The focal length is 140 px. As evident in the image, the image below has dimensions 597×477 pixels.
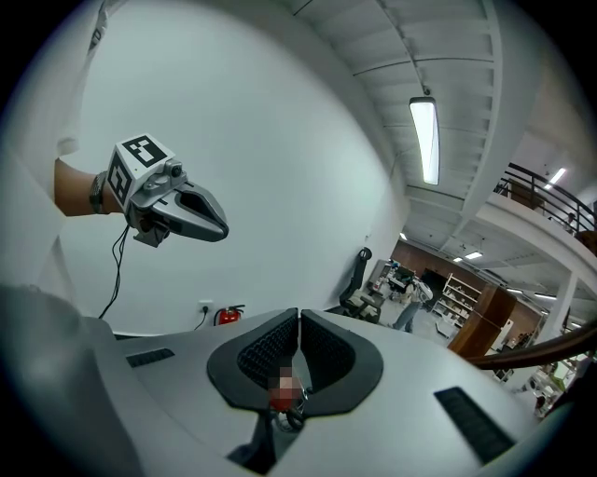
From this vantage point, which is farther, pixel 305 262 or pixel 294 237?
pixel 305 262

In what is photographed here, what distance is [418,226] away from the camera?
394.8 cm

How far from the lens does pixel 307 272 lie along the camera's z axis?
1.288 m

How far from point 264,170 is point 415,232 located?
5989 millimetres

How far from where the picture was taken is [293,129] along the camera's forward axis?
28.17 inches

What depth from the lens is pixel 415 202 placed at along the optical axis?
8.976ft

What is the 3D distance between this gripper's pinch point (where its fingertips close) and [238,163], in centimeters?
74.7

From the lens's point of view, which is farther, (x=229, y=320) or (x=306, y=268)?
(x=306, y=268)

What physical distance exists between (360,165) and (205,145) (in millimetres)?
1244

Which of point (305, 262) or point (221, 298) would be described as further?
point (305, 262)

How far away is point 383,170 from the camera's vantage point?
1496 millimetres

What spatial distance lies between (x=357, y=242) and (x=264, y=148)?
1.456m

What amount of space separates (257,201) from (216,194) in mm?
227

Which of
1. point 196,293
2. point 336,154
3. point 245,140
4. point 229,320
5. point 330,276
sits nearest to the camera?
point 245,140

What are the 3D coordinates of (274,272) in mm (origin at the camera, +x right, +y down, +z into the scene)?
(-200, 253, 1046)

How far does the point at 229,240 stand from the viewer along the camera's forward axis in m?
0.750

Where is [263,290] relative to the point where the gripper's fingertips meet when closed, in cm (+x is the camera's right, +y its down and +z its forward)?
(-28.5, 34.4, 93.7)

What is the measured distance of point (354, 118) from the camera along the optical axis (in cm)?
94.1

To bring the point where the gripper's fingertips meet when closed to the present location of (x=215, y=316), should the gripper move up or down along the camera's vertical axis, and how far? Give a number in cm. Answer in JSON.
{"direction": "down", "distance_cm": 46.8}

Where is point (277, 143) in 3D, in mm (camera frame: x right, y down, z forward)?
(-133, -537, 702)

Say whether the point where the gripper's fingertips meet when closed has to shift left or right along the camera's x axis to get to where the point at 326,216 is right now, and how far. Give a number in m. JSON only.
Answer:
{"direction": "right", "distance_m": 0.215}

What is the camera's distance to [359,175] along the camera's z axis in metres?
1.236

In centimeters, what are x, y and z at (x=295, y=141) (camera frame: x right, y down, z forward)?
(-3.6, -59.3, 75.2)

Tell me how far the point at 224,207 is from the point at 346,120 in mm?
1115

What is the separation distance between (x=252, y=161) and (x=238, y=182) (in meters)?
0.132

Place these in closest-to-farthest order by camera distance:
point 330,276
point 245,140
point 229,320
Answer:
point 245,140, point 229,320, point 330,276

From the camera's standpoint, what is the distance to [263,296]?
1.066 m
